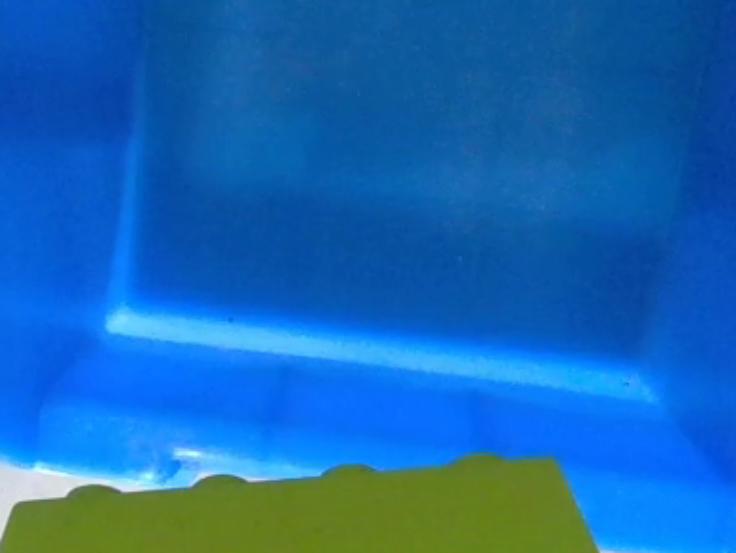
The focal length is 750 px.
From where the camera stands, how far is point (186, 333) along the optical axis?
0.593 feet

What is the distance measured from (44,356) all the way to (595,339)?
0.407 feet

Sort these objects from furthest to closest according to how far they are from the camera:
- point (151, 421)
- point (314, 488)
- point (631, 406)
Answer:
point (631, 406) → point (151, 421) → point (314, 488)

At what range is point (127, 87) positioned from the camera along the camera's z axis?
6.61 inches

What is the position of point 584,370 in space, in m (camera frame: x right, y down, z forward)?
(0.051, 0.023, 0.184)

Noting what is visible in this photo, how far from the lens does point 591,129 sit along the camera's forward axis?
0.581ft

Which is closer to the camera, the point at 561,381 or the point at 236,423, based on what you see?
the point at 236,423

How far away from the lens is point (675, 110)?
0.580 feet

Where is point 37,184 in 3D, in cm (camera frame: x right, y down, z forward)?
(-5.8, -1.6, 12.8)

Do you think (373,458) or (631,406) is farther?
(631,406)

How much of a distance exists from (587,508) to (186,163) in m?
0.114

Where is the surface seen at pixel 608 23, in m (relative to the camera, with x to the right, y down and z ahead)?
(0.052, -0.055, 0.174)

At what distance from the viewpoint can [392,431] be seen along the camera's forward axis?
0.459ft

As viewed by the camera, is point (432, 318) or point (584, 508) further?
point (432, 318)

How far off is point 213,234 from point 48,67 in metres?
0.060

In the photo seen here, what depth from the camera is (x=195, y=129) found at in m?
0.176

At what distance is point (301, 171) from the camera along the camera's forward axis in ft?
0.584

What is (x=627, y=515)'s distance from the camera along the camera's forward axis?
0.446ft

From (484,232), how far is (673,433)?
0.059 metres

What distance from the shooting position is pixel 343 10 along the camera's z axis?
6.81 inches

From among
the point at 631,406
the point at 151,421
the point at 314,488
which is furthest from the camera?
the point at 631,406

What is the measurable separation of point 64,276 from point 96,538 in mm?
80
